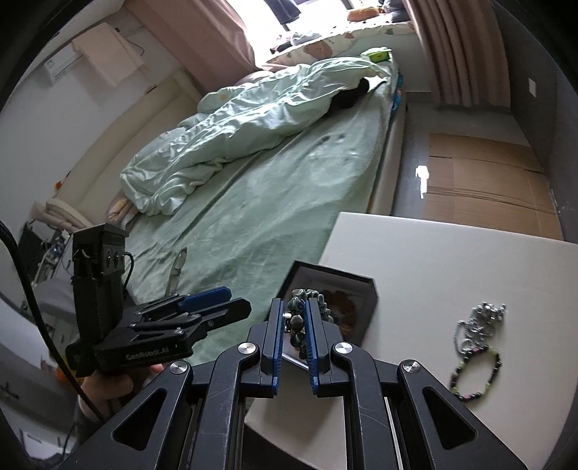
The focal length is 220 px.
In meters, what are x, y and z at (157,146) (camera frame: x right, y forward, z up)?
(-0.800, 1.045, 0.611)

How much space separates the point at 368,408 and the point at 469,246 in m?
0.280

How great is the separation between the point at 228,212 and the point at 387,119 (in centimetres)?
60.5

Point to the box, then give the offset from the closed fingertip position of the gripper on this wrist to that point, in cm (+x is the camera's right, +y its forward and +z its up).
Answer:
[368, 314], offset (8.2, 9.8, -3.5)

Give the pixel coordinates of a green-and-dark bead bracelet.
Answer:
[491,365]

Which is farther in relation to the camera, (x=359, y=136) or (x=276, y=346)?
(x=359, y=136)

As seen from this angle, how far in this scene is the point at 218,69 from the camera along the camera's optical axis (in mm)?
1420

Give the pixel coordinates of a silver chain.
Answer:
(480, 318)

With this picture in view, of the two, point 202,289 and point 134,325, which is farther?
point 202,289

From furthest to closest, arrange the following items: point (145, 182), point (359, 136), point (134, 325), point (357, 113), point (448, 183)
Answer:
point (145, 182) > point (448, 183) > point (357, 113) > point (359, 136) > point (134, 325)

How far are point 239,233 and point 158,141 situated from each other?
3.671ft

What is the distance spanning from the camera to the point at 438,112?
3.318ft

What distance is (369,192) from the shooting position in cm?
49.0

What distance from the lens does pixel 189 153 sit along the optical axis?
2.517 feet

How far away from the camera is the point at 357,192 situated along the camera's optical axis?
0.430m

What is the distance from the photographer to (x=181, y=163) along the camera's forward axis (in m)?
0.801

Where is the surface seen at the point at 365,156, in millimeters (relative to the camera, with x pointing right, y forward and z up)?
(165, 458, 212)

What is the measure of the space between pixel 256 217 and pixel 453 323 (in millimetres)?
399

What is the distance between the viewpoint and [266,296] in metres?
0.337

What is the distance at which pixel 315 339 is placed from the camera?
0.086 meters
